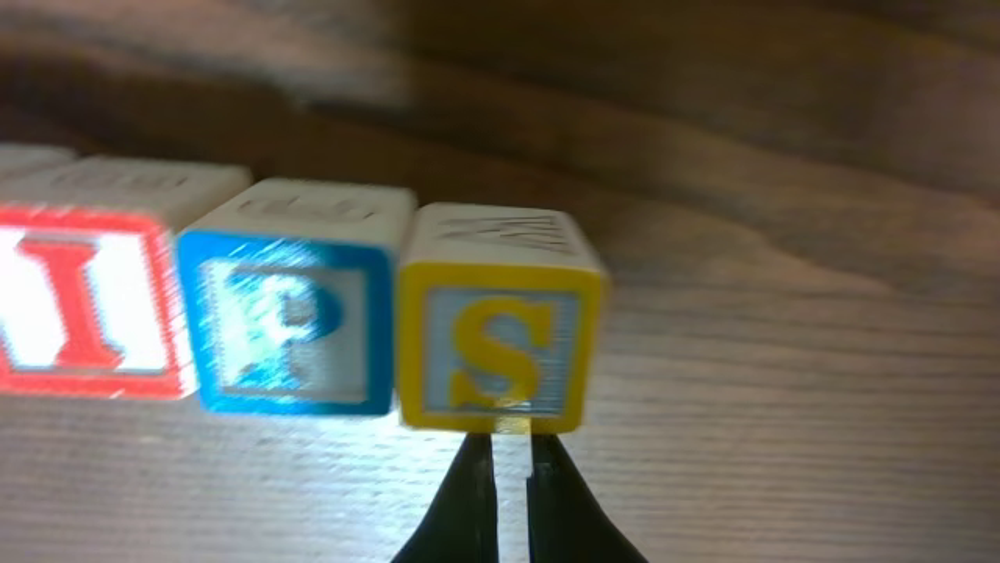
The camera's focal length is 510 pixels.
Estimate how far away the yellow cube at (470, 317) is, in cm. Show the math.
Real size ≈ 2.9 cm
Opposite edges: (400, 313), (598, 326)
Apparent size = √((598 − 400)² + (326 − 313)²) = 198 px
Depth = focal length × real size / apparent size = 510 × 2.9 / 198 = 7.5 cm
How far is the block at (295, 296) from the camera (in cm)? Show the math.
Real size ≈ 2.9 cm
Opposite edges: (185, 293), (392, 300)
Apparent size = √((392 − 185)² + (300 − 293)²) = 207 px
Depth = focal length × real size / apparent size = 510 × 2.9 / 207 = 7.1 cm
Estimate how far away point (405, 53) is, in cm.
8.7
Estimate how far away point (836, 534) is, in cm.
14.0
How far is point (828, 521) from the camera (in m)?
0.138
